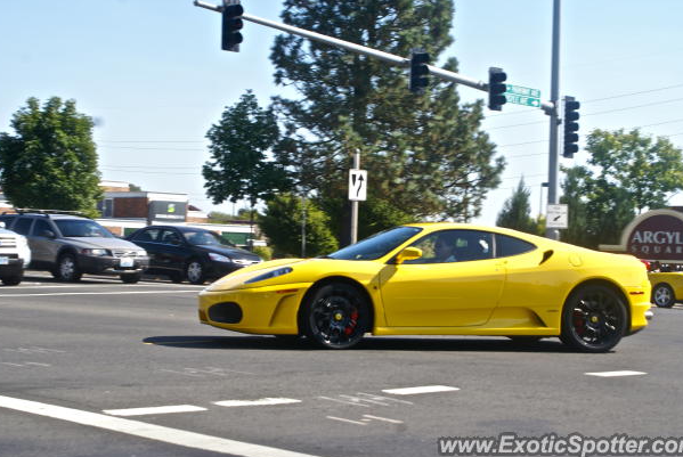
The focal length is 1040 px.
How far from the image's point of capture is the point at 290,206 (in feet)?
185

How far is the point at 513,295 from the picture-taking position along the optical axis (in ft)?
34.6

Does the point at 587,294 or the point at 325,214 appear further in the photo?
the point at 325,214

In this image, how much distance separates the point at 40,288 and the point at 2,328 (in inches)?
358

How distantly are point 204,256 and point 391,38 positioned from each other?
21.1 metres

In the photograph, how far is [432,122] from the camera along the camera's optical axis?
45.0 m

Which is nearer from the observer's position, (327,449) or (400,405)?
(327,449)

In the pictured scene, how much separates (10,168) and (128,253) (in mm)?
23536

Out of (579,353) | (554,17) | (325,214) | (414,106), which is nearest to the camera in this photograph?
(579,353)

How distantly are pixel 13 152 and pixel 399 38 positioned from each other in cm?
1755

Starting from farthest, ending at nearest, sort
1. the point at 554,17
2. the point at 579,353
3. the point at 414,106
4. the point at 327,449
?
the point at 414,106 → the point at 554,17 → the point at 579,353 → the point at 327,449

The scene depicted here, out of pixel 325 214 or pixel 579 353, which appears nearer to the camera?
pixel 579 353

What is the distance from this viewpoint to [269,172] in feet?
144

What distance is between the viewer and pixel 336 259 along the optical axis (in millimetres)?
10414

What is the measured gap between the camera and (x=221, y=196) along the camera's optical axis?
144 feet

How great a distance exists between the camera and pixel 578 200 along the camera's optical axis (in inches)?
2452

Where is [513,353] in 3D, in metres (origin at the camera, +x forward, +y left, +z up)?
(10.51, -1.74, -1.27)

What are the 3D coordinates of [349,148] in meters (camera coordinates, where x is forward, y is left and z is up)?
(42.26, -0.32, 3.24)

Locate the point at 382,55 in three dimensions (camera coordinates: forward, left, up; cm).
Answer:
(2131, -84, 355)

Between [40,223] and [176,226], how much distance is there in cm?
388

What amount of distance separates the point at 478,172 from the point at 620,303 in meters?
36.9

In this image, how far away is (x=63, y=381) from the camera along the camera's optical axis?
24.8ft

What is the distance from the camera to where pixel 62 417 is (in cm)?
609
